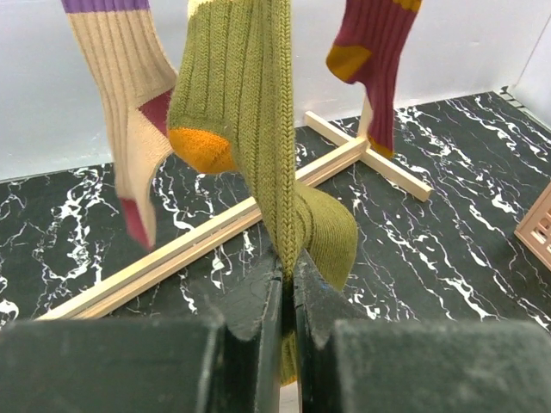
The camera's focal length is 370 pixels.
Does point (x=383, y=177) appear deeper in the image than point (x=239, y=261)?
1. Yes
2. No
1
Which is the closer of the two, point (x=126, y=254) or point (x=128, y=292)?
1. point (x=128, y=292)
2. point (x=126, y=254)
1
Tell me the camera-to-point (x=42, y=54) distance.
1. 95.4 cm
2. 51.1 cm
2
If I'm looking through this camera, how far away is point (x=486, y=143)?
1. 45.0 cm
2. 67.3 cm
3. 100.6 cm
2
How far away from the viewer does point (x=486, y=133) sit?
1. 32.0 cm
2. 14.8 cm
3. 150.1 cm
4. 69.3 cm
4
